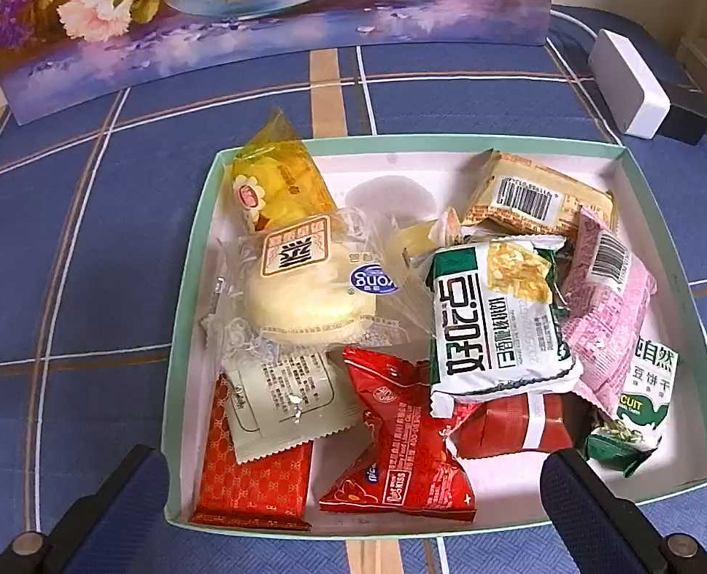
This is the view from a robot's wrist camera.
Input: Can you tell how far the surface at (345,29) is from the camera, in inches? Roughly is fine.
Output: about 15 in
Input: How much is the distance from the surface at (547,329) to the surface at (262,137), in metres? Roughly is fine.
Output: about 0.20 m
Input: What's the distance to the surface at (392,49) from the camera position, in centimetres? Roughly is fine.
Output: about 39 cm
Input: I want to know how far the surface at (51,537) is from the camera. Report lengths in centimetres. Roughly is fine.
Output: about 6 cm
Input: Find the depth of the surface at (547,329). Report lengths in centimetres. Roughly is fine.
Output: about 16 cm
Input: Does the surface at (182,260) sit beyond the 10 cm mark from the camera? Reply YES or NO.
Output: YES
